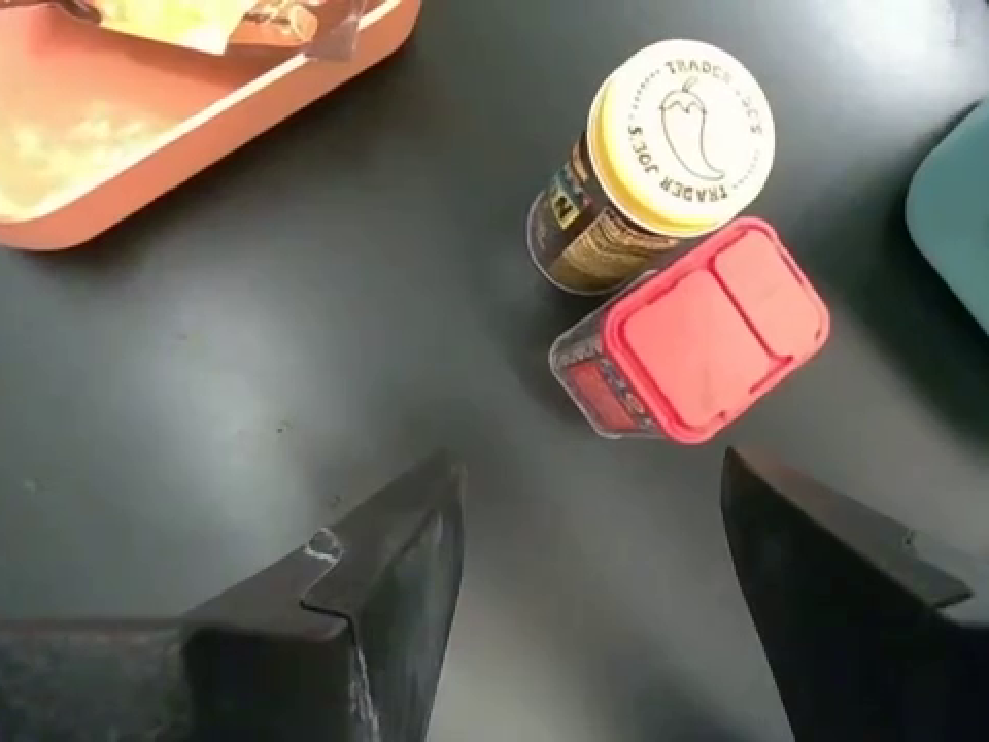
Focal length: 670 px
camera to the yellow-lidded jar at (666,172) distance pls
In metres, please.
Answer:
0.17 metres
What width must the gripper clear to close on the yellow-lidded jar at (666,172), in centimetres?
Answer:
4 centimetres
